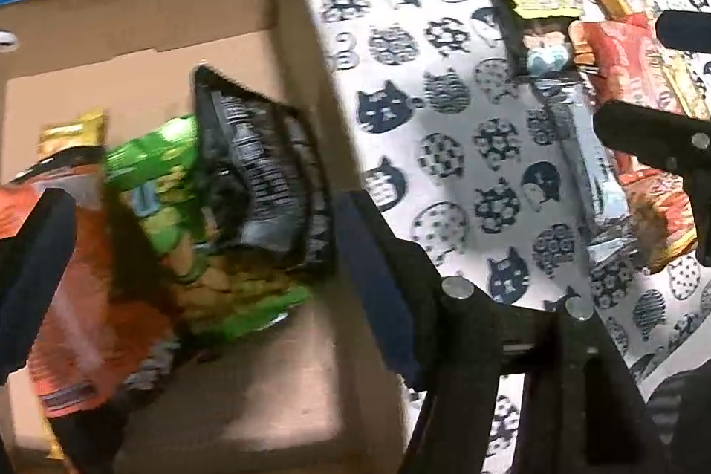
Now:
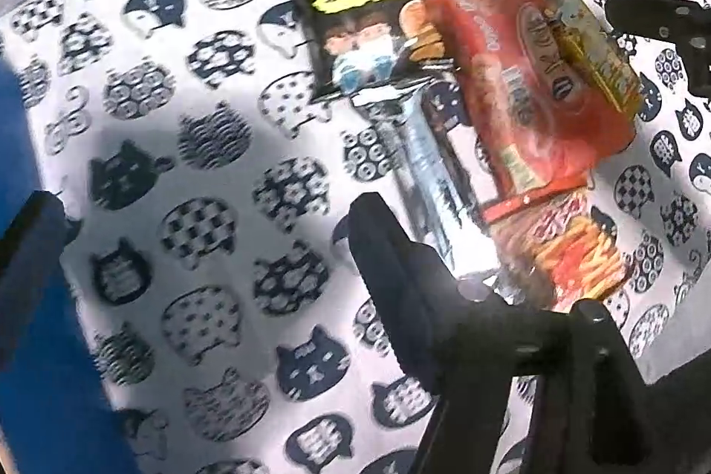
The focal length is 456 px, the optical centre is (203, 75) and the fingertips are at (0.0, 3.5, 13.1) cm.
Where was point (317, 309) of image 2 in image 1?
[512, 234]
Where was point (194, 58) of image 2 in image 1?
[429, 32]
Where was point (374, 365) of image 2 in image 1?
[545, 285]
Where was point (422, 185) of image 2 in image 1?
[583, 149]
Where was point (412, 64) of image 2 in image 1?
[573, 65]
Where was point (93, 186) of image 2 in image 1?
[360, 112]
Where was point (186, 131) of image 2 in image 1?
[428, 82]
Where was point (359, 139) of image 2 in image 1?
[536, 114]
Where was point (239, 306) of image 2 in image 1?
[466, 221]
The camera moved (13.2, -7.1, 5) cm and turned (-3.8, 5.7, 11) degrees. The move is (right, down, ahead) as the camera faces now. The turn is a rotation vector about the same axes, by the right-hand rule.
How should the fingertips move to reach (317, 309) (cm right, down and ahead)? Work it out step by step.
Match in image 1: (512, 234)
Lens distortion: noticeable, but triangulation still works here
With the camera's turn undone = (512, 234) rotated by (3.8, -5.7, -11) degrees = (465, 140)
Disparity in y = 140 - 309 = -169 px
Pixels from centre = 140 - 75 = 65 px
Depth = (focal length · move down - pixels from centre · move ahead) / disparity = (456 · (-7.1) - 65 · 5) / (-169) = (-3237.6 - 325) / (-169) = -3562.6 / (-169) = 21.1 cm
Right of the camera ≈ 6.0 cm
Down from the camera ≈ 12.2 cm
Offset = (right, down, depth) - fingertips = (6.0, 12.2, 21.1) - (0.0, 3.5, 13.1) = (6.0, 8.7, 8.0) cm
Between the fingers? no
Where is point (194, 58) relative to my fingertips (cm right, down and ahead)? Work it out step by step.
Match in image 1: (429, 32)
Lens distortion: too large to triangulate
Depth by eye ≈ 26.9 cm
Right of the camera = (x - centre x) · depth / focal length = (194 - 203) · 26.9 / 456 = -0.5 cm
Down from the camera = (y - centre y) · depth / focal length = (58 - 75) · 26.9 / 456 = -1.0 cm
Offset = (right, down, depth) - fingertips = (-0.5, -1.0, 26.9) - (0.0, 3.5, 13.1) = (-0.5, -4.5, 13.8) cm
Between the fingers? no
